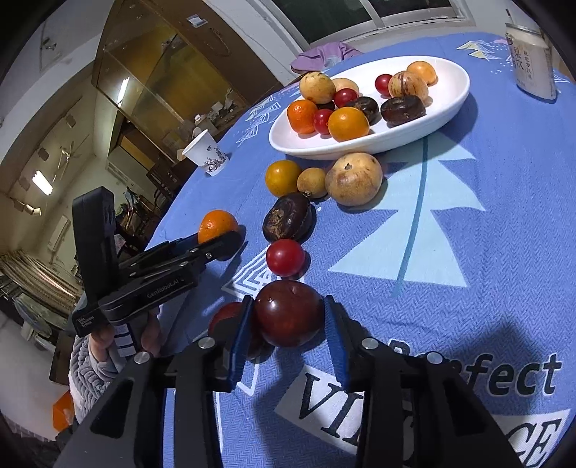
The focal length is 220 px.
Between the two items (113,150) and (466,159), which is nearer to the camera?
(466,159)

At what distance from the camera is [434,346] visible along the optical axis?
0.269 feet

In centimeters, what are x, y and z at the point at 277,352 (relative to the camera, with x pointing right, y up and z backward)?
(-0.8, -7.0, -13.3)

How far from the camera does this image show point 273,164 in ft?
0.667

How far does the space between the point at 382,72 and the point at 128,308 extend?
1.362 ft

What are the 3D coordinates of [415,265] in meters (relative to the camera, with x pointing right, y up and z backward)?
(0.072, -0.011, -0.112)

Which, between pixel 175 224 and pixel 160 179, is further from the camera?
pixel 160 179

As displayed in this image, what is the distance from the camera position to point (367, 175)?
13.9cm

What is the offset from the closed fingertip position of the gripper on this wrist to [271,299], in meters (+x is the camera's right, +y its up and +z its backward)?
(-0.010, 0.009, 0.018)

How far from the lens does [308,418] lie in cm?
9.4

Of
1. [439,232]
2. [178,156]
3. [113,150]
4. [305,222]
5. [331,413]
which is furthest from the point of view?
[113,150]

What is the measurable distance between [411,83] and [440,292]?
19.2 cm

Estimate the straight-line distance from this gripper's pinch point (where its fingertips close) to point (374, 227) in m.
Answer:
0.076

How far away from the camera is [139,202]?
10.281 feet

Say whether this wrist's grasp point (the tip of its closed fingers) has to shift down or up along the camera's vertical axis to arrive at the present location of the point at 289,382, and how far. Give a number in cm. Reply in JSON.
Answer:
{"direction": "down", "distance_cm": 4.5}

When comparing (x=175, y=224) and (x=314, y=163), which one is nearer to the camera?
(x=314, y=163)

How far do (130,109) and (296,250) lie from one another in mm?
2215

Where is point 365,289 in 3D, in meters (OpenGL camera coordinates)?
(0.045, -0.026, -0.123)

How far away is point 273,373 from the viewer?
0.407 feet

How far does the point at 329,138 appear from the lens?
0.224 meters

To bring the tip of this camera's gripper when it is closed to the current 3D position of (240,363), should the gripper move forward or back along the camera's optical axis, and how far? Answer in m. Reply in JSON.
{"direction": "back", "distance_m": 0.052}

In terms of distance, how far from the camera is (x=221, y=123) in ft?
4.182

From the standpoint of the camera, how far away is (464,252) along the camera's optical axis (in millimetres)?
95

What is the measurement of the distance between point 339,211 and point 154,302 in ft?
0.515

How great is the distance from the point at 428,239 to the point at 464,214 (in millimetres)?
31

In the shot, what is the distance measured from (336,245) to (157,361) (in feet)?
0.427

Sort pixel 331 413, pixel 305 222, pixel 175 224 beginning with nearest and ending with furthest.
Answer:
1. pixel 331 413
2. pixel 305 222
3. pixel 175 224
